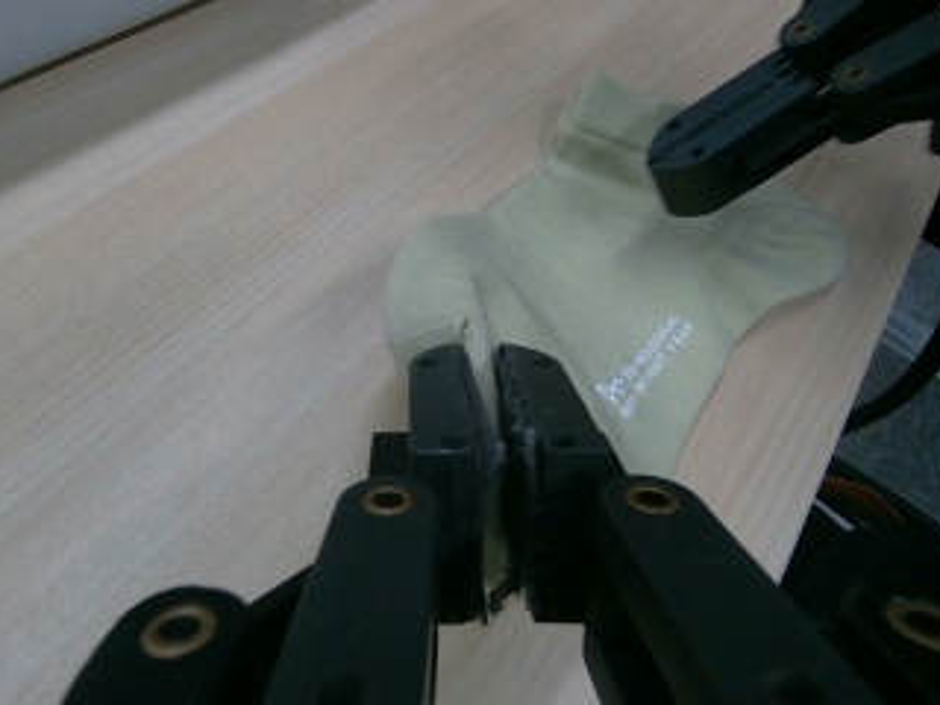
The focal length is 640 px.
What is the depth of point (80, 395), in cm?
13.9
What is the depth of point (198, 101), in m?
0.19
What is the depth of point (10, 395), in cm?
13.6
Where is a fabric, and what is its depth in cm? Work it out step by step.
Position in the image: (568, 271)
Opposite edges: (500, 197), (717, 377)
Apparent size = √((717 - 500)² + (377 - 197)²) = 282 px
True size ≈ 8.0 cm
Depth = focal length × true size / apparent size = 640 × 8.0 / 282 = 18.2 cm
